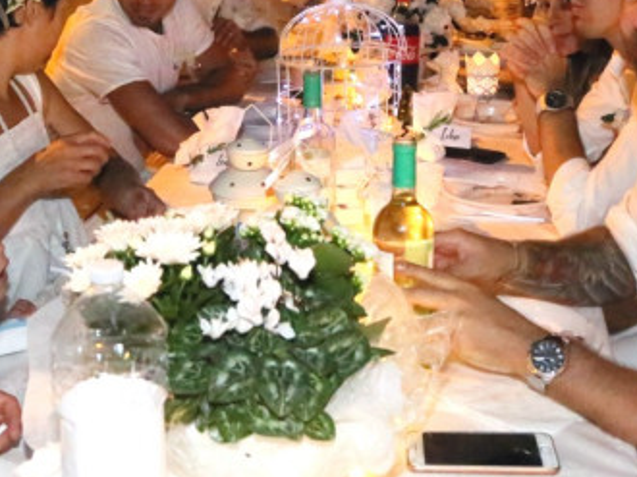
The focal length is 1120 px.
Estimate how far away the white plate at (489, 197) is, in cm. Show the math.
Edge pixels: (446, 194), (544, 203)
True size across the line of sight ≈ 30.0 cm
Apparent size = √((544 − 446)² + (203 − 194)²) = 98 px
Distance from the camera = focal length × true size / apparent size = 1120 × 30.0 / 98 = 342.9 cm
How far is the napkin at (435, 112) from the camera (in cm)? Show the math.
Edge pixels: (411, 104), (457, 104)
True size across the line of sight ≈ 17.4 cm
Apparent size = 457 − 411 = 46 px
Distance from the camera = focal length × true size / apparent size = 1120 × 17.4 / 46 = 423.7 cm
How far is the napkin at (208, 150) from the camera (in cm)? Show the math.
Edge pixels: (235, 106), (196, 183)
True size across the line of sight ≈ 29.1 cm
Apparent size = √((235 − 196)² + (183 − 106)²) = 86 px
Distance from the camera = focal length × true size / apparent size = 1120 × 29.1 / 86 = 379.0 cm
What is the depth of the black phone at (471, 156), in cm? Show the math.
Edge pixels: (444, 149), (507, 159)
True size across the line of sight ≈ 22.0 cm
Apparent size = √((507 − 444)² + (159 − 149)²) = 64 px
Distance from the camera = focal length × true size / apparent size = 1120 × 22.0 / 64 = 385.0 cm
